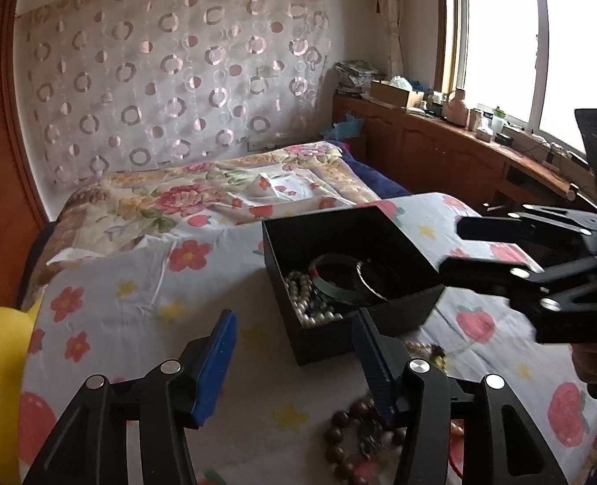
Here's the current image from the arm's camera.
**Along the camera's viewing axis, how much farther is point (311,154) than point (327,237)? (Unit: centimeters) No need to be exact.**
100 cm

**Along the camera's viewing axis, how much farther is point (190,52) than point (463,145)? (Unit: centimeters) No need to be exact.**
22 cm

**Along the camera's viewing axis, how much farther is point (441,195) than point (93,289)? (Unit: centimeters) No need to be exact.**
21 cm

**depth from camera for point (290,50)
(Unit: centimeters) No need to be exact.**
163 cm

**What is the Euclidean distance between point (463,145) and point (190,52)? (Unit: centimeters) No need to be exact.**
178 cm

